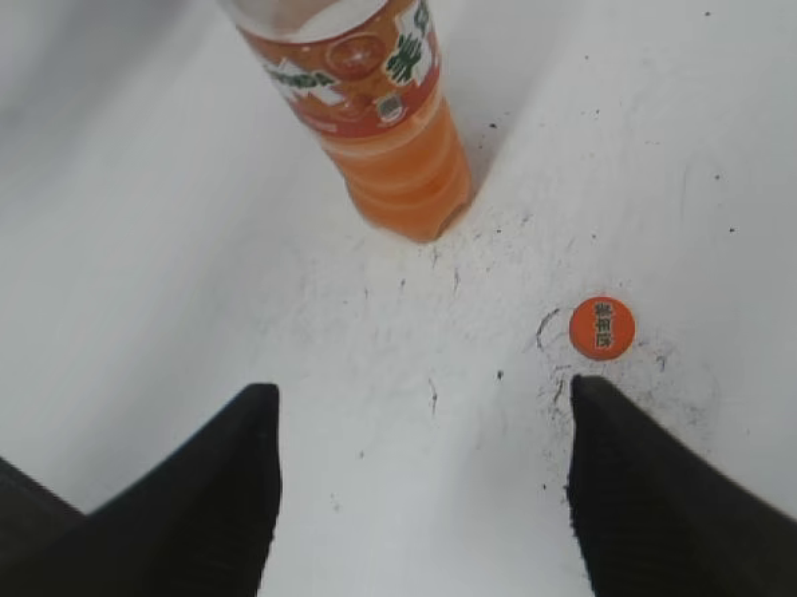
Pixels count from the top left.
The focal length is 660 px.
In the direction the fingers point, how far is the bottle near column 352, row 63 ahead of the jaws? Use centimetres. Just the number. 10.8
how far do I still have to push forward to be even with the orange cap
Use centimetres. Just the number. 16.9
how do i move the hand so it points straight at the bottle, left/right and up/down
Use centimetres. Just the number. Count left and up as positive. [+1.9, +5.5]
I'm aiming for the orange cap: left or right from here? right
